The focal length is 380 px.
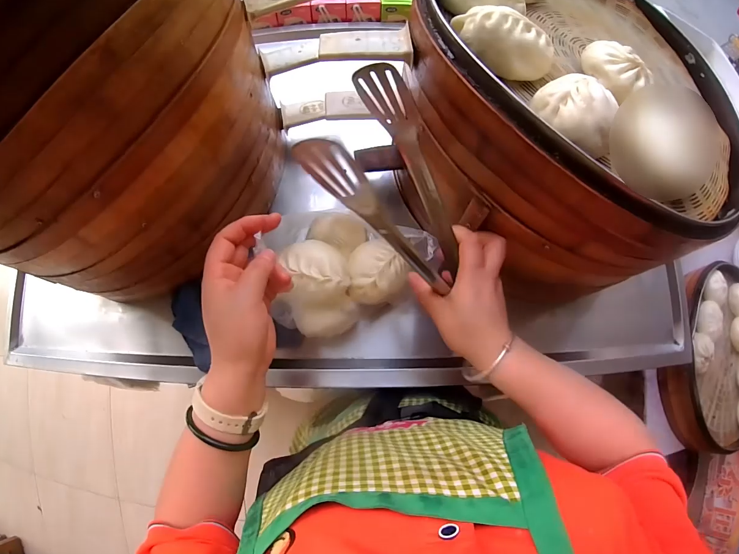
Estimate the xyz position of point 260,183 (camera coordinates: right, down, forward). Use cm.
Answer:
(-13.4, -11.8, 44.4)

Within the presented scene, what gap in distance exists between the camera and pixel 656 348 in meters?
0.481

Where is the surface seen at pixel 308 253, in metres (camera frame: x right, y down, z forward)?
(-0.065, -0.025, 0.398)

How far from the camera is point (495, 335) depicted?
1.064ft

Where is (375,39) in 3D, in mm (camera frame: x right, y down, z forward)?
(9, -225, 303)

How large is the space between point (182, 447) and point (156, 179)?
0.749 feet

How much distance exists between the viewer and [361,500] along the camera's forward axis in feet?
0.615

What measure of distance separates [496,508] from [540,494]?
29 millimetres

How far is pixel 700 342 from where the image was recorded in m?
0.515

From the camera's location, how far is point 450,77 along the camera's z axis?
259 mm

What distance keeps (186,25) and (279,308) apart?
29.8 cm

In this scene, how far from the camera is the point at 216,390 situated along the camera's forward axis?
263 mm

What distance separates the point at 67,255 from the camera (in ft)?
0.849

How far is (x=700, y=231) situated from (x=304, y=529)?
368mm

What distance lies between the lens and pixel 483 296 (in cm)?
32.3

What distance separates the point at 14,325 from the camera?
44.0 cm
